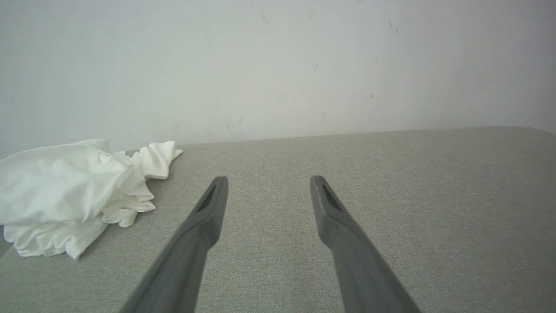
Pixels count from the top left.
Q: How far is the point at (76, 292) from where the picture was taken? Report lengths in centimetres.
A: 21.3 cm
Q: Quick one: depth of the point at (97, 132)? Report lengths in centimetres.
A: 58.7 cm
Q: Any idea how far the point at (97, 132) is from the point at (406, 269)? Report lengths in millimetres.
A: 753 mm
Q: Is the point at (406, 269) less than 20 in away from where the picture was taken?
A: Yes
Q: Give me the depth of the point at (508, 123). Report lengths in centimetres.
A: 63.3 cm
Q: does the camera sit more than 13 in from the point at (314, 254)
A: No
